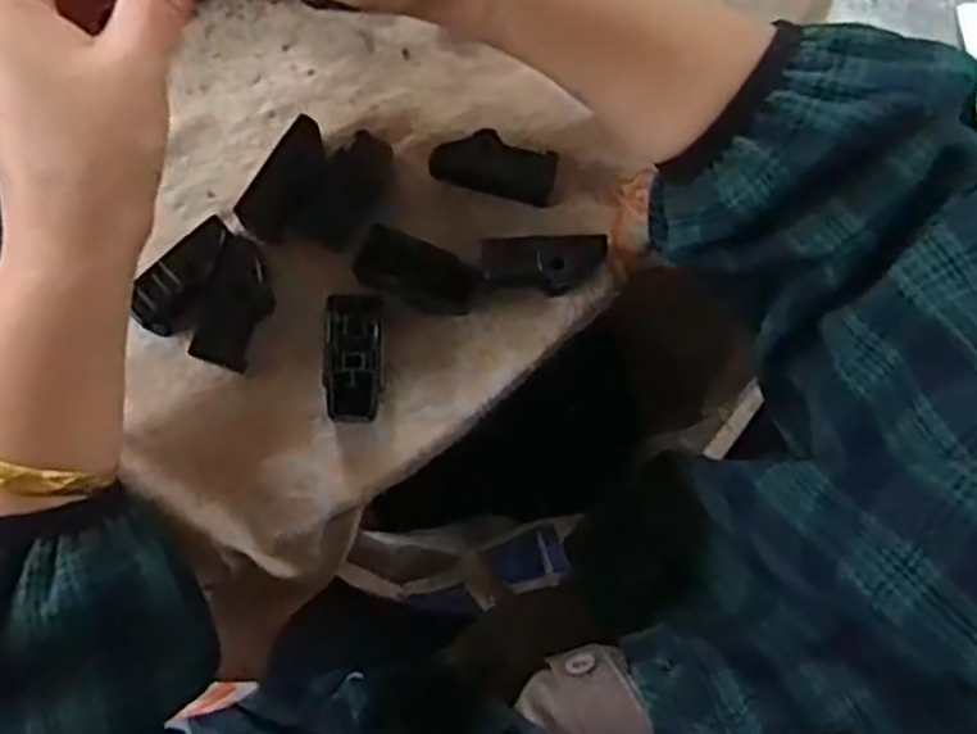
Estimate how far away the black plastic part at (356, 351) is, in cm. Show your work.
Edge pixels: (352, 294), (352, 422)
Physical size ≈ 5.0 cm
Size in the image = 422 - 294 = 128 px
Focal length ≈ 870 px
Depth = focal length * physical size / size in the image = 870 * 5.0 / 128 = 34.0 cm
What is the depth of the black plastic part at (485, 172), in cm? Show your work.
Edge pixels: (432, 150), (554, 181)
Physical size ≈ 5.1 cm
Size in the image = sqrt((554 - 432)^2 + (181 - 150)^2) = 126 px
Depth = focal length * physical size / size in the image = 870 * 5.1 / 126 = 35.2 cm
